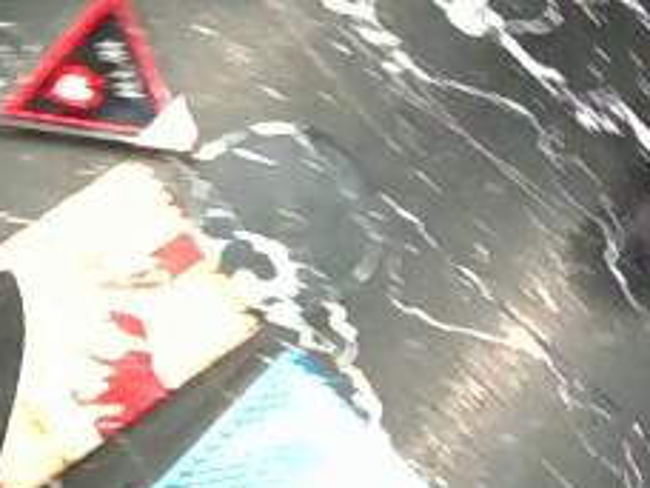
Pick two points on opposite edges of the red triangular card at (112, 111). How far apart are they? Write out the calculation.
Physical size ~ 4.4 cm
Endpoints: (50, 53), (149, 147)
Size in pixels = sqrt((149 - 50)**2 + (147 - 53)**2) = 137 px
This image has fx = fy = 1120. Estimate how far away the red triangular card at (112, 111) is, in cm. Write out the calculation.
Depth = focal length * physical size / size in pixels = 1120 * 4.4 / 137 = 36.0 cm
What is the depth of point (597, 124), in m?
0.414
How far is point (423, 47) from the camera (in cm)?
40.4
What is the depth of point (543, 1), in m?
0.419
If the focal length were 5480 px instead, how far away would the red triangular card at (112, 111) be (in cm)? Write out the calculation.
Depth = focal length * physical size / size in pixels = 5480 * 4.4 / 137 = 176.0 cm
